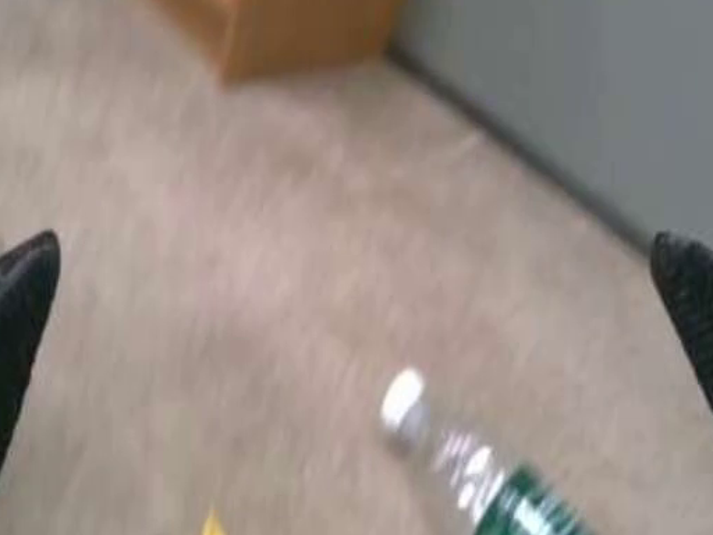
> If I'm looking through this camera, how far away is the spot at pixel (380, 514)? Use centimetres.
Roughly 50 centimetres from the viewpoint.
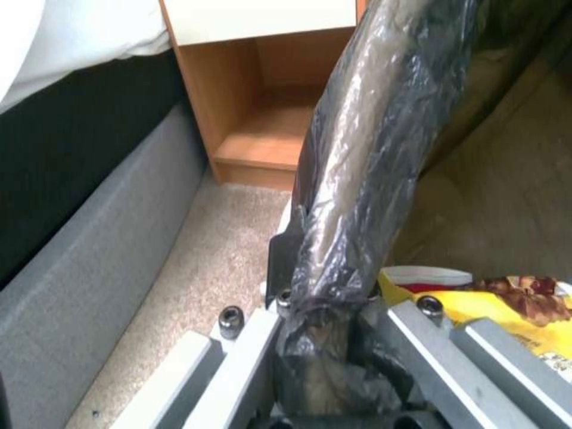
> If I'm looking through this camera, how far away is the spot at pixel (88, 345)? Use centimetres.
Roughly 53 centimetres from the viewpoint.
